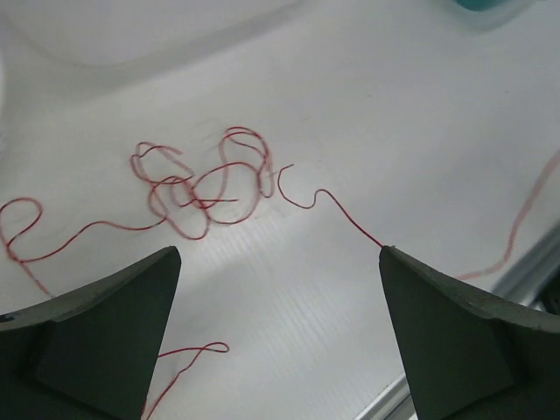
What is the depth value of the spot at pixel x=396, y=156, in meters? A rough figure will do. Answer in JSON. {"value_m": 0.37}
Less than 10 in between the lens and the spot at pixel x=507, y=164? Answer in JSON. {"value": false}
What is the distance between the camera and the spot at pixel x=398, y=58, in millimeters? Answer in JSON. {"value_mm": 387}
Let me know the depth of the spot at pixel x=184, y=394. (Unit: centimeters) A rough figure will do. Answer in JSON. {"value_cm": 27}
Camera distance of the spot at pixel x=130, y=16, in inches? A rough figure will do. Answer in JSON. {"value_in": 12}
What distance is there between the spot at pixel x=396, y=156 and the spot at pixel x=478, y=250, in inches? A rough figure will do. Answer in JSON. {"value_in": 6}
